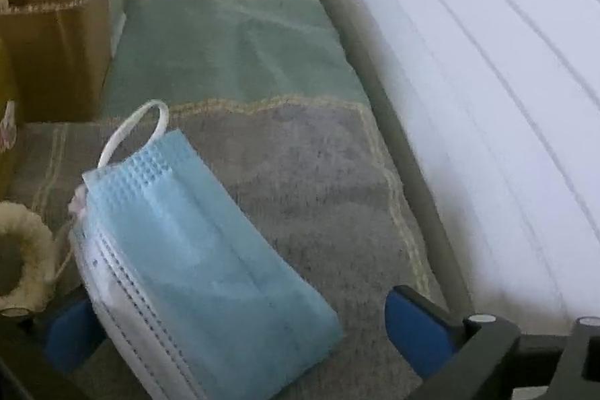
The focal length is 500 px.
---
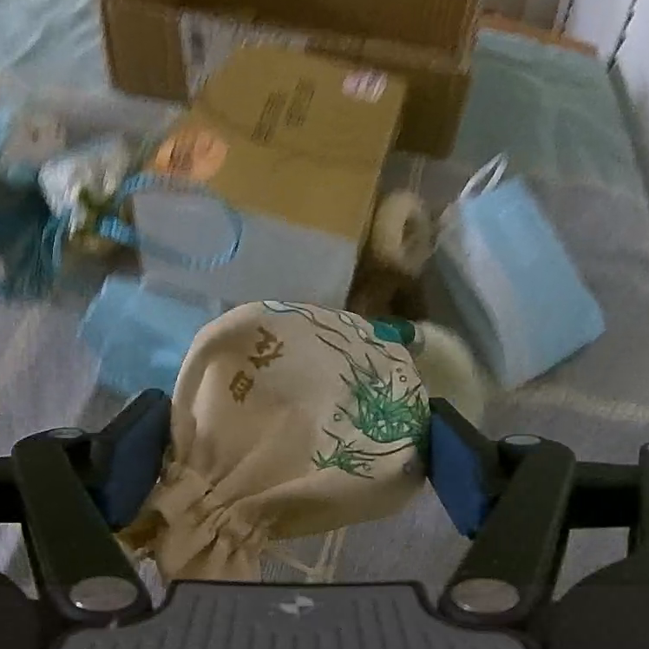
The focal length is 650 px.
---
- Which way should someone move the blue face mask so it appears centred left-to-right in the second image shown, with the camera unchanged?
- left
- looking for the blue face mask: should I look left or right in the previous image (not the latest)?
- left
